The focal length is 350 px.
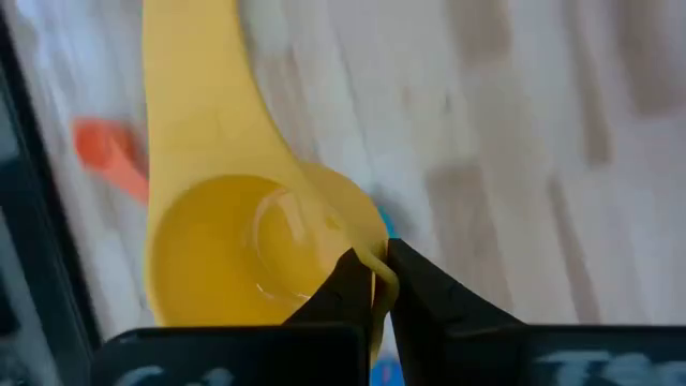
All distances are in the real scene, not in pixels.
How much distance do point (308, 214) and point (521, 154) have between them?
0.678 feet

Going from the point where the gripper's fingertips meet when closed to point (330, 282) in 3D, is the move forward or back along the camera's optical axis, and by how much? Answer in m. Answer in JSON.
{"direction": "back", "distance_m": 0.034}

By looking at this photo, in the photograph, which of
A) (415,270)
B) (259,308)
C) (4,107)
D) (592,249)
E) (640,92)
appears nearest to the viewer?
(415,270)

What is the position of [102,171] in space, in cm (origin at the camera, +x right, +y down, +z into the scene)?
(-28.4, -3.0, 40.0)

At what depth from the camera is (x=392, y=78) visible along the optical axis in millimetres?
293

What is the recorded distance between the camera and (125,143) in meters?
0.407

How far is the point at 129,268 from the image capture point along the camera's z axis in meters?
0.450

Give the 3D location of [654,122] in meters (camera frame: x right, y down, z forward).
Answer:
(0.210, -0.051, 0.234)

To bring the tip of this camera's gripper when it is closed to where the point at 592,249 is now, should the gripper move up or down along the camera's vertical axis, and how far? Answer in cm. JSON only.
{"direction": "down", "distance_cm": 2.0}

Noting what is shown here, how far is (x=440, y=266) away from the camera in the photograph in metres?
0.302

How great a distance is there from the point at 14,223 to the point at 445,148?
60.1cm

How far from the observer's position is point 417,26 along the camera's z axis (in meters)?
0.280

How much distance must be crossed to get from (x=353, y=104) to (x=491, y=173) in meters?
0.131

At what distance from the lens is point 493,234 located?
28.3 cm

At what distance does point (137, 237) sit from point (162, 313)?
1.264 feet

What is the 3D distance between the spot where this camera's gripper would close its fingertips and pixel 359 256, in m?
0.026

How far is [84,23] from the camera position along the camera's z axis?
41.5 cm

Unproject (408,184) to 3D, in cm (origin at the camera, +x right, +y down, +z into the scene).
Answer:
(5.4, -1.0, 30.2)

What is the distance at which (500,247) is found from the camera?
0.282m

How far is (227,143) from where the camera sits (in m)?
0.094

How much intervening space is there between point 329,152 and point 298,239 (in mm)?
200

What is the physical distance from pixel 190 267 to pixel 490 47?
25.8cm

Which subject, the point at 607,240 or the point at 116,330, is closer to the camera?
the point at 607,240

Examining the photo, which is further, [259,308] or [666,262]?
[666,262]

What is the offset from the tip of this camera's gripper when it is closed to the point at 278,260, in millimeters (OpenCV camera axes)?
(-37, 6, 26)

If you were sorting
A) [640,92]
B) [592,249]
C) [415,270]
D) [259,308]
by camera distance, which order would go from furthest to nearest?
[592,249] > [640,92] > [259,308] > [415,270]
